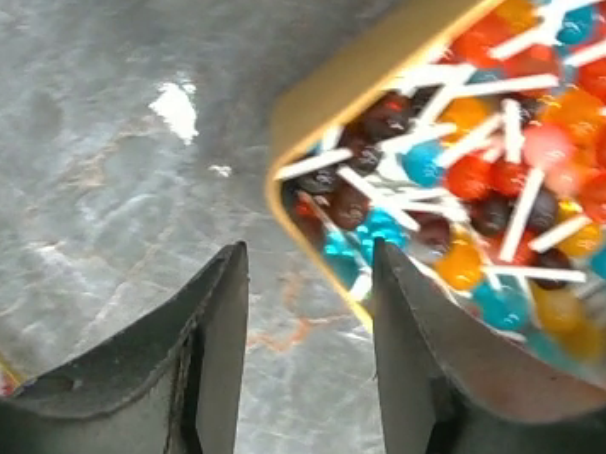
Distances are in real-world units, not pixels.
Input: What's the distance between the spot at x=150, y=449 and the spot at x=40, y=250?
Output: 15.7 centimeters
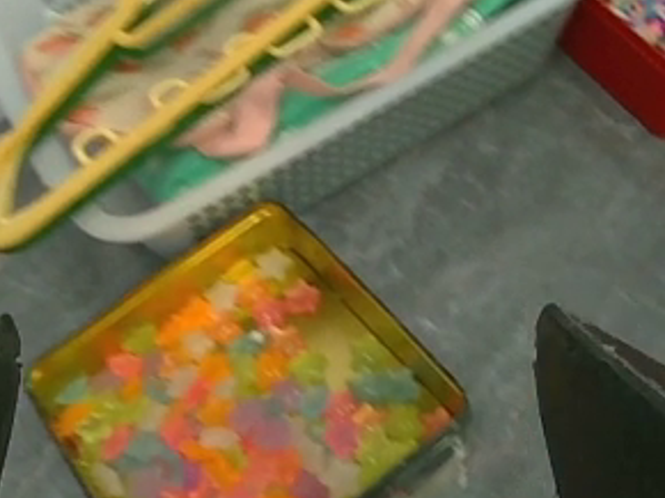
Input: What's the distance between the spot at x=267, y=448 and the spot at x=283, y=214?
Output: 12.8 centimeters
